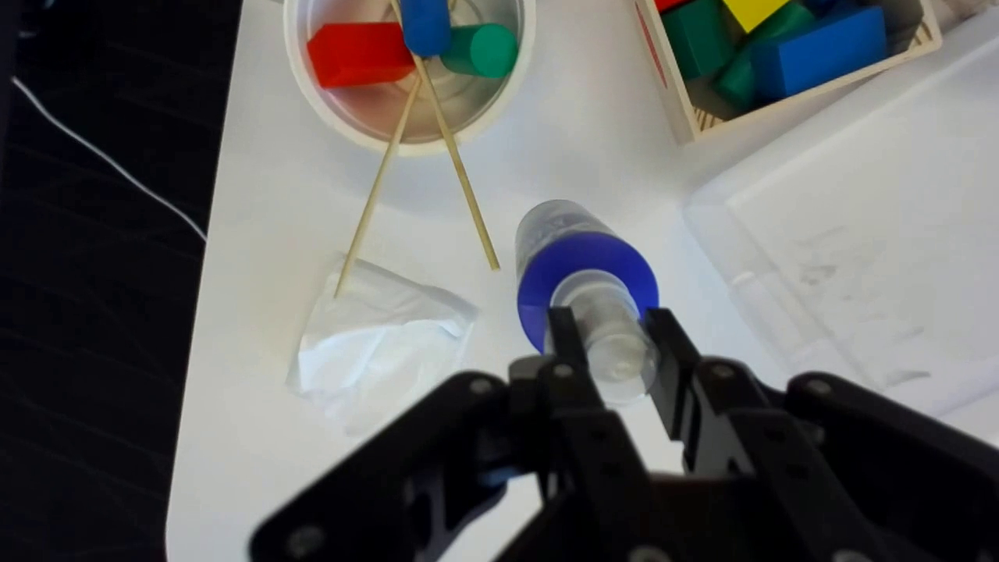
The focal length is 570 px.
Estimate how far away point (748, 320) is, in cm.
33.9
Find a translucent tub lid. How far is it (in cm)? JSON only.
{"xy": [874, 234], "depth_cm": 36.4}
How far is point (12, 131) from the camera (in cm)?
128.1
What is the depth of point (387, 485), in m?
0.091
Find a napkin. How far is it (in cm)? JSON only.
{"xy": [383, 350], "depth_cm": 41.3}
